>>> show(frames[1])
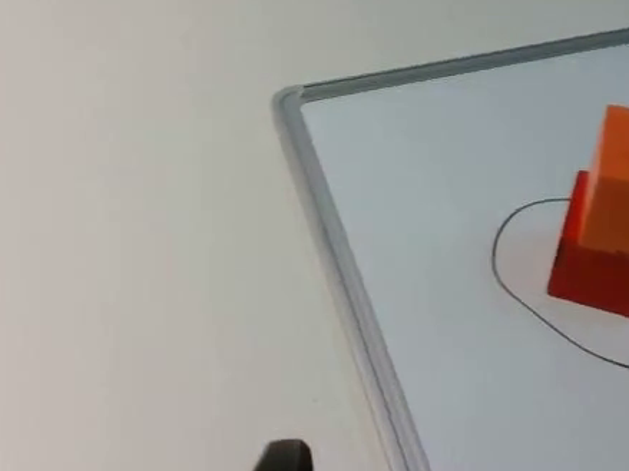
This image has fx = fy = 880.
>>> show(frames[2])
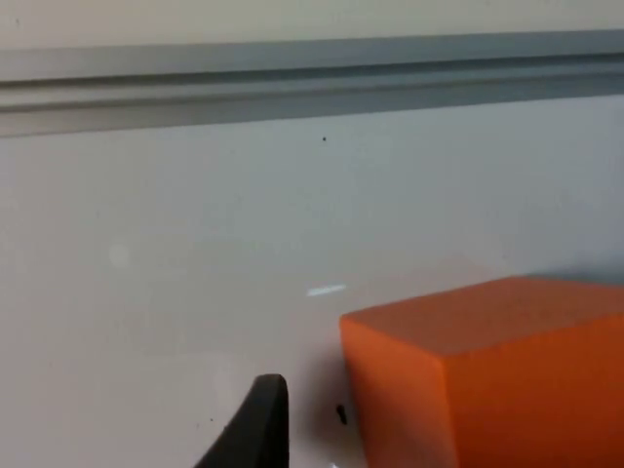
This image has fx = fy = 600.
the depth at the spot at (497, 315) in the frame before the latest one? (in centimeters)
I'd estimate 46.2 centimetres.

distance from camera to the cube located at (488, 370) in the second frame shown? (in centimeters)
About 9.5 centimetres.

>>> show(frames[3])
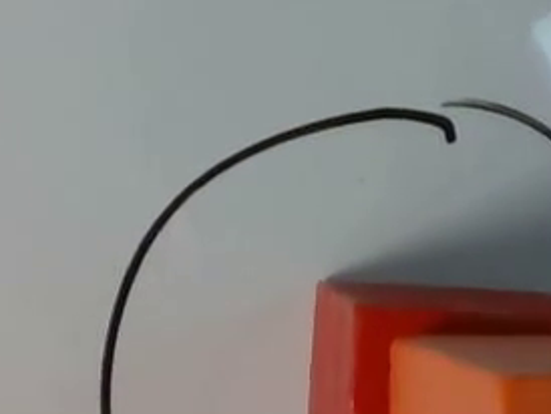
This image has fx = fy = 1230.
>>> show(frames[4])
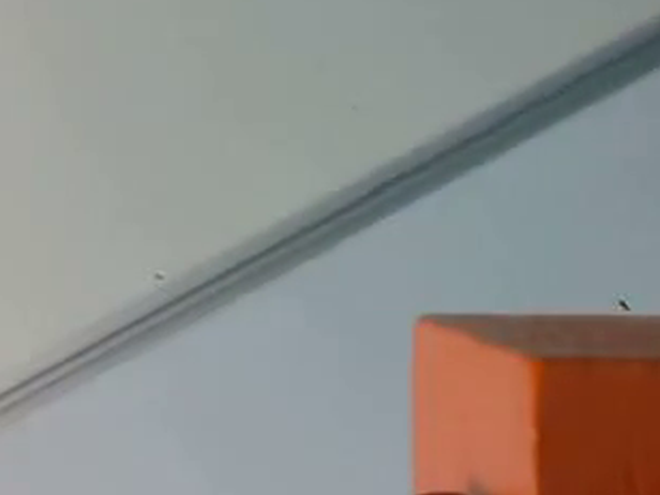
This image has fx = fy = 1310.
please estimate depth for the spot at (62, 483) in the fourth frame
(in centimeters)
Around 46.5 centimetres.

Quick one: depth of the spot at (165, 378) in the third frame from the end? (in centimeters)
It's 13.6 centimetres away.

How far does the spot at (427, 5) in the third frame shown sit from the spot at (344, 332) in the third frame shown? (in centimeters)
Looks like 7.0 centimetres.

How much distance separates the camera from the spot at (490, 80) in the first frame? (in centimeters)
It's 59.6 centimetres away.

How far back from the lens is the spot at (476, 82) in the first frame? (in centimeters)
Depth: 59.6 centimetres.

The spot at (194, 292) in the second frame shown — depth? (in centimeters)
The spot at (194, 292) in the second frame shown sits about 13.7 centimetres away.

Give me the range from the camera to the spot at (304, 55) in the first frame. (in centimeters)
Maybe 63.3 centimetres.

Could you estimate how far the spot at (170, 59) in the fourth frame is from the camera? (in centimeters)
It's roughly 49.6 centimetres from the lens.

